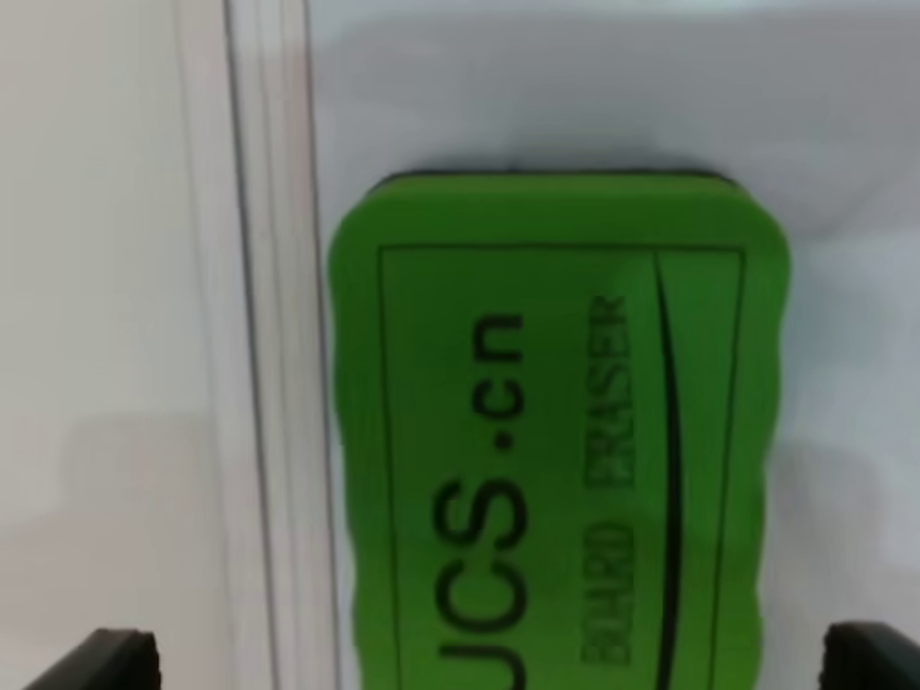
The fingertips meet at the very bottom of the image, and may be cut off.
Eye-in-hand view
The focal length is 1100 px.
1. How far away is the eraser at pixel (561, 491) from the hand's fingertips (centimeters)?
3.9
